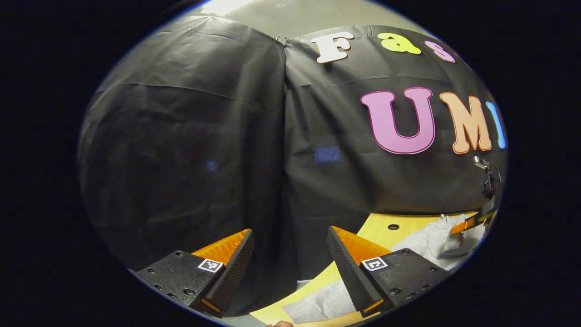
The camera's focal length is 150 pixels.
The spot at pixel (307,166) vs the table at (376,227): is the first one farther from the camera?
yes

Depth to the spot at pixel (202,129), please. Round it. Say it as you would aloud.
thirty-three centimetres

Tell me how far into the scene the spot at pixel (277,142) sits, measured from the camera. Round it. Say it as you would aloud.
sixty-one centimetres

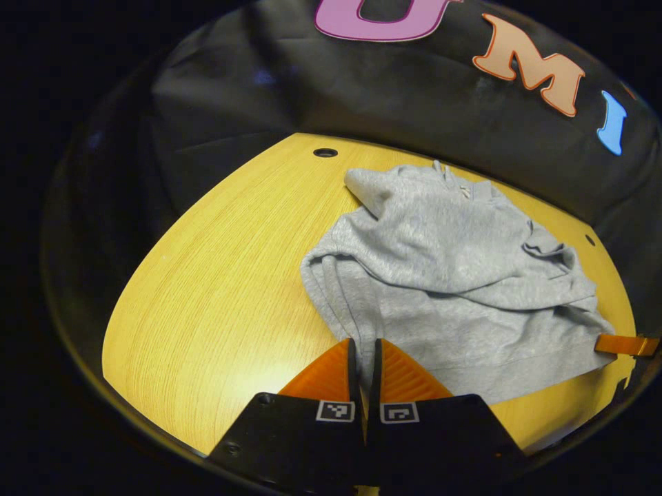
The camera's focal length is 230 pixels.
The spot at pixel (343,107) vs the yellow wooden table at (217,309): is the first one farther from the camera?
yes

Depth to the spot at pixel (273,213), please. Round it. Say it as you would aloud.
thirty centimetres

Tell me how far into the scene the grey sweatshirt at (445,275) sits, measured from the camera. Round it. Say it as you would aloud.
twenty centimetres

